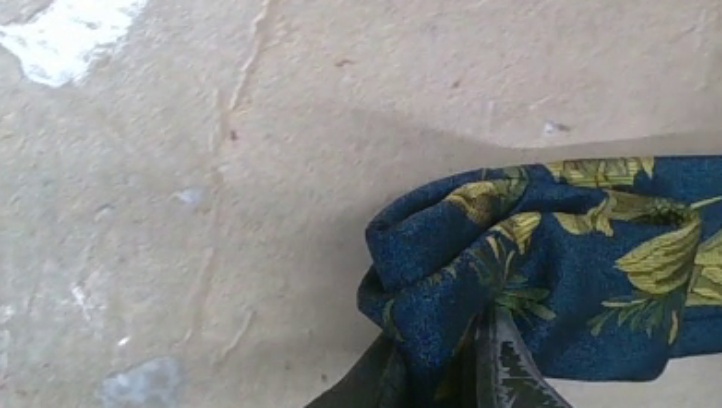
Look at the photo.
viewer distance to the spot at pixel (386, 266):
126 mm.
line length the spot at pixel (386, 266) to the spot at pixel (235, 307):
45 mm.
depth reading for the spot at pixel (717, 26):
152 mm.
the spot at pixel (235, 307) distance to camera:
160 mm.
distance camera to the spot at pixel (641, 285):
145 mm.
